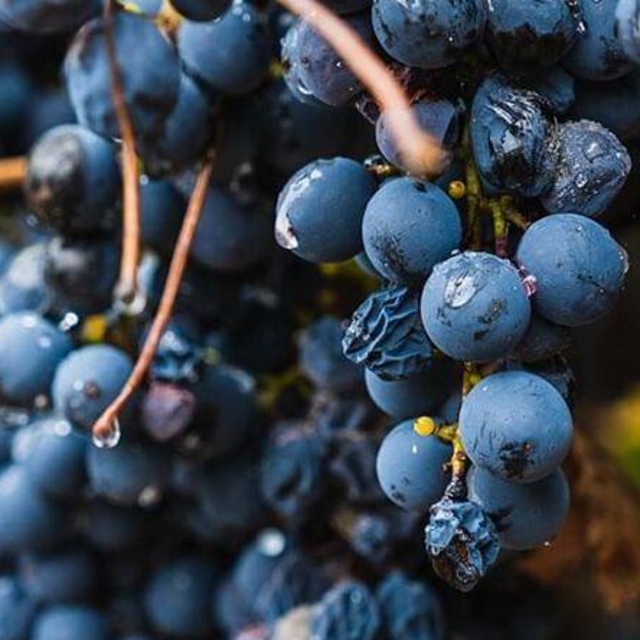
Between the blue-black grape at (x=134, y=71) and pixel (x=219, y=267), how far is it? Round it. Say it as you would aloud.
four centimetres

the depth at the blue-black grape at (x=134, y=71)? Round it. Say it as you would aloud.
twenty-five centimetres

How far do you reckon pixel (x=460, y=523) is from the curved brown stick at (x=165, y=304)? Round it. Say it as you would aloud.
five centimetres

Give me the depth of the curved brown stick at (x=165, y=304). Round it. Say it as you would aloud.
twenty-five centimetres

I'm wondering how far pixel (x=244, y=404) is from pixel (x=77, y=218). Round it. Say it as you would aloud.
four centimetres

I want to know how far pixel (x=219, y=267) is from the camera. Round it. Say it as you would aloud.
twenty-eight centimetres

